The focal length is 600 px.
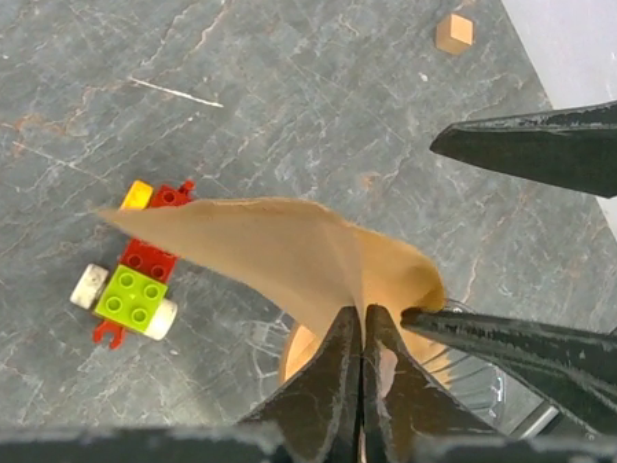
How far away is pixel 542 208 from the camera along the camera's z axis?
591 millimetres

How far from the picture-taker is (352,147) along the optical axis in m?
0.509

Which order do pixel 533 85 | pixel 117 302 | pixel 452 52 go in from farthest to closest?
pixel 533 85
pixel 452 52
pixel 117 302

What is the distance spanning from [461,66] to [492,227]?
0.532 ft

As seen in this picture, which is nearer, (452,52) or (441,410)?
(441,410)

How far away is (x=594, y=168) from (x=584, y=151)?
0.011 metres

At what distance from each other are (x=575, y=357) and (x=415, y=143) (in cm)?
43.2

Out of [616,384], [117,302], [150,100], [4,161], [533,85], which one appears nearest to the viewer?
[616,384]

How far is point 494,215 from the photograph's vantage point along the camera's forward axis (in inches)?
22.12

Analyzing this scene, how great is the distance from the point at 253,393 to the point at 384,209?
188mm

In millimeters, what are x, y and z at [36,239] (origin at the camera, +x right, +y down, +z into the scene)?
(-172, 6, 399)

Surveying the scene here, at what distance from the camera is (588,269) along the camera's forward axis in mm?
605

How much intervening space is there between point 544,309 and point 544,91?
23.7cm

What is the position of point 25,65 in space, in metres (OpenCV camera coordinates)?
(-0.185, -0.109, 0.415)

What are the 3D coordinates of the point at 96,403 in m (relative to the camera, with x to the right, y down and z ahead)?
(-0.135, 0.111, 0.395)

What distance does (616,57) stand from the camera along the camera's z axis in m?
0.583

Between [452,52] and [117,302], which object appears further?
[452,52]

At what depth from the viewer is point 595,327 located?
59.5cm

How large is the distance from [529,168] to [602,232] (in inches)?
21.13

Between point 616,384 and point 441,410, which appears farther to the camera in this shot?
point 616,384

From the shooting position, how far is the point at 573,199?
613 mm

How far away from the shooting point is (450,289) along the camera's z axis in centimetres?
52.4

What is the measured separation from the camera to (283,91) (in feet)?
1.612
